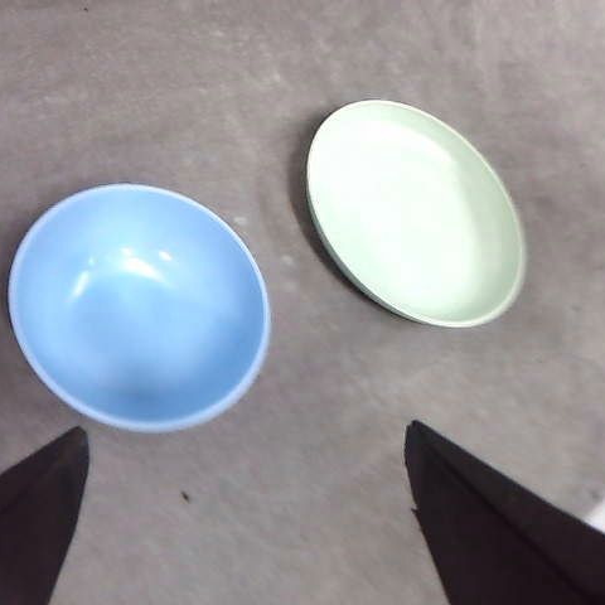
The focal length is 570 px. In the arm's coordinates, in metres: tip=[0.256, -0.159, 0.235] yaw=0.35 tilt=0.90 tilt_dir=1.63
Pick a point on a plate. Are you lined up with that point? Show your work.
Plate: pixel (417, 212)
Where the gripper would land if it went straight down: (115, 543)
Gap right in the image ≈ 0.220 m
Gap up in the image ≈ 0.259 m
Image right, in the arm's axes = (cos(yaw), sin(yaw)) = (cos(0.35), sin(0.35)) = (0.939, 0.343)
Image up, in the arm's axes = (-sin(yaw), cos(yaw)) = (-0.343, 0.939)
Move = gap right × image right + gap up × image up = 0.220 × (0.939, 0.343) + 0.259 × (-0.343, 0.939) = (0.118, 0.319) m
New position = tip + move = (0.256, -0.159) + (0.118, 0.319) = (0.374, 0.160) m
Distance to move = √(0.118² + 0.319²) = 0.340 m
Lined up (within 0.02 m)? 0.340 ≥ 0.02, so no
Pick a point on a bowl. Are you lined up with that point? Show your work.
Bowl: pixel (138, 308)
Where the gripper would land if it went straight down: (115, 543)
Gap right in the image ≈ -0.003 m
Gap up in the image ≈ 0.129 m
Image right, in the arm's axes = (cos(yaw), sin(yaw)) = (cos(0.35), sin(0.35)) = (0.939, 0.343)
Image up, in the arm's axes = (-sin(yaw), cos(yaw)) = (-0.343, 0.939)
Move = gap right × image right + gap up × image up = -0.003 × (0.939, 0.343) + 0.129 × (-0.343, 0.939) = (-0.047, 0.120) m
New position = tip + move = (0.256, -0.159) + (-0.047, 0.120) = (0.209, -0.039) m
Distance to move = √((-0.047)² + 0.120²) = 0.129 m
Lined up (within 0.02 m)? 0.129 ≥ 0.02, so no
